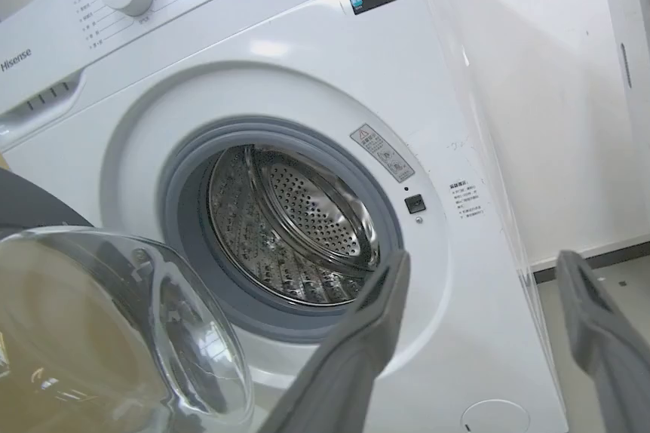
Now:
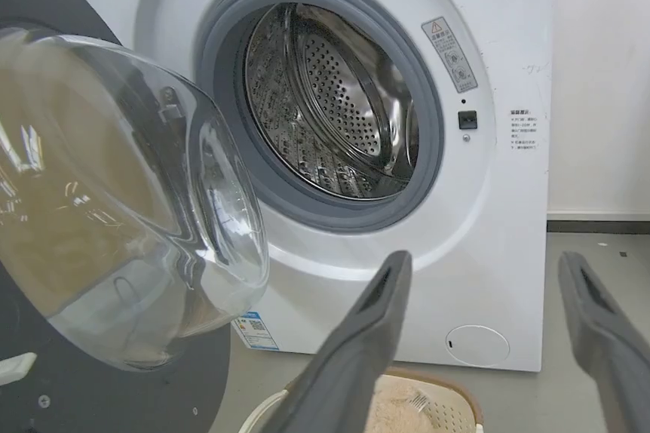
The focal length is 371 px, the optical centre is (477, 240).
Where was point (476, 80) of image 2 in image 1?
[411, 168]
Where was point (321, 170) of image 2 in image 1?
[307, 284]
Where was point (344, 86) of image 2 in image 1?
[313, 200]
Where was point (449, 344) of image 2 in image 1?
[466, 428]
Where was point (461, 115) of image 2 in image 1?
[408, 201]
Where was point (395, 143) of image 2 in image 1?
[373, 239]
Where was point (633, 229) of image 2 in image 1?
[624, 257]
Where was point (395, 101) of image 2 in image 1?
[360, 202]
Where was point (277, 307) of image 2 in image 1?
out of view
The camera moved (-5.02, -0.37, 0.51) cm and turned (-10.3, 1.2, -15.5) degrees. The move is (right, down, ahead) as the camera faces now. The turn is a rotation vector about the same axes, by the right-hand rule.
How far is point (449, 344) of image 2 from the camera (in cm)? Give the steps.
Same point in image 1: (466, 428)
Lens distortion: small
Without the rotation = (466, 428) rotated by (10.3, -1.2, 15.5) degrees = (421, 342)
Disparity in x = 421 - 449 = -28 px
Pixels from centre = 421 - 477 = -56 px
Depth = (focal length × move right - pixels from centre × move ahead) / disparity = (371 × (-5.02) - (-56) × 0.51) / (-28) = (-1862.42 - (-28.56)) / (-28) = -1833.86 / (-28) = 65.5 cm
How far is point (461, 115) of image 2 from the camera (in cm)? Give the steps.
Same point in image 1: (408, 201)
Lens distortion: small
Without the rotation = (408, 201) rotated by (10.3, -1.2, 15.5) degrees = (420, 113)
Disparity in x = 420 - 461 = -41 px
Pixels from centre = 420 - 477 = -57 px
Depth = (focal length × move right - pixels from centre × move ahead) / disparity = (371 × (-5.02) - (-57) × 0.51) / (-41) = (-1862.42 - (-29.07)) / (-41) = -1833.35 / (-41) = 44.7 cm
